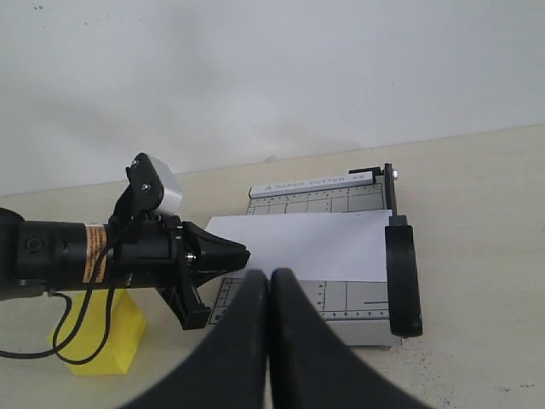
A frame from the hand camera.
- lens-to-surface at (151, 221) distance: 377 millimeters
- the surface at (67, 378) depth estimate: 450 millimeters
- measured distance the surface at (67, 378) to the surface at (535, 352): 446 millimeters
